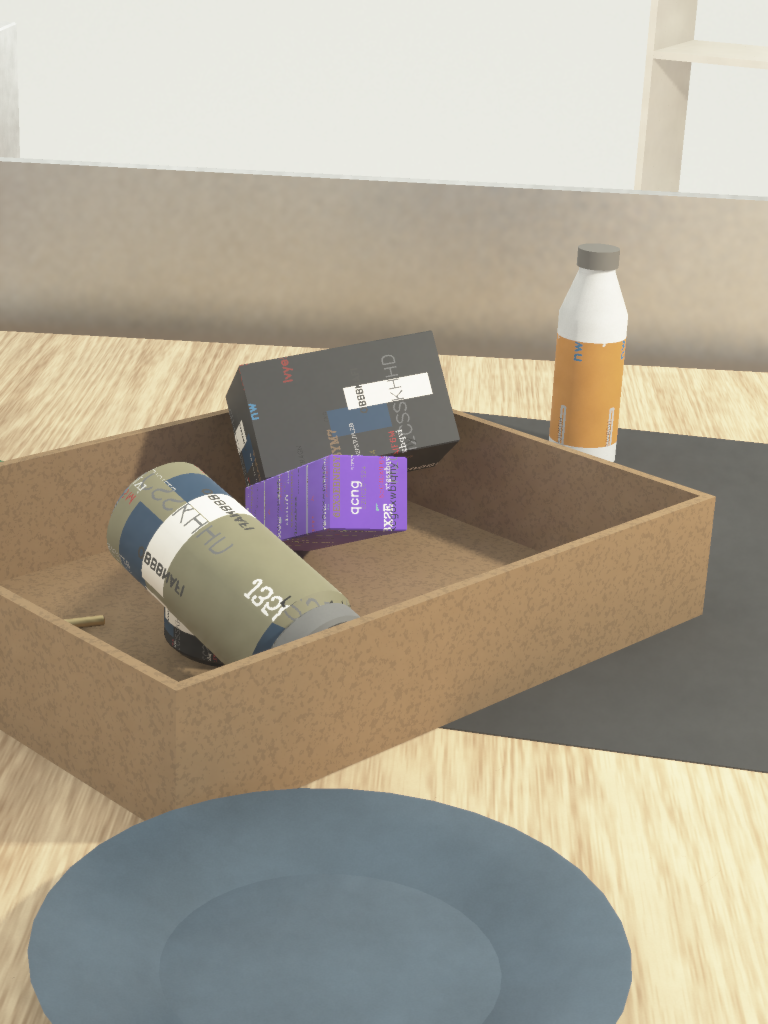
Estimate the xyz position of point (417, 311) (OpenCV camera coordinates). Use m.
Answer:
(0.030, -0.180, 1.648)

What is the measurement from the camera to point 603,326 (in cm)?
130.4

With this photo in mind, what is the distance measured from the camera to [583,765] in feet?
3.001

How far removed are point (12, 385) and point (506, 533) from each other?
0.485 m

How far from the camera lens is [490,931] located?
76.5 centimetres

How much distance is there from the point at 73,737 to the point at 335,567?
294 millimetres

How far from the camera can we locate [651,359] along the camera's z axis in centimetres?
165.4

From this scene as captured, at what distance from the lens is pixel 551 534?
3.810 ft

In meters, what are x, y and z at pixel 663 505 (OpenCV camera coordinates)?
(0.166, -0.004, 1.091)

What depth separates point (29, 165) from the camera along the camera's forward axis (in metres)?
1.618

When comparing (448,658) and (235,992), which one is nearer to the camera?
(235,992)

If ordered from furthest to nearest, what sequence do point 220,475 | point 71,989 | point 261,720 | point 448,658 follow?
1. point 220,475
2. point 448,658
3. point 261,720
4. point 71,989

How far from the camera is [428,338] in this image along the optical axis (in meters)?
1.137

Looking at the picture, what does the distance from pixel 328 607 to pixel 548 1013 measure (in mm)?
259

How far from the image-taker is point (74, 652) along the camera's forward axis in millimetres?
855

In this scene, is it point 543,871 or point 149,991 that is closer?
point 149,991

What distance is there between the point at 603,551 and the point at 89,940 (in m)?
0.391
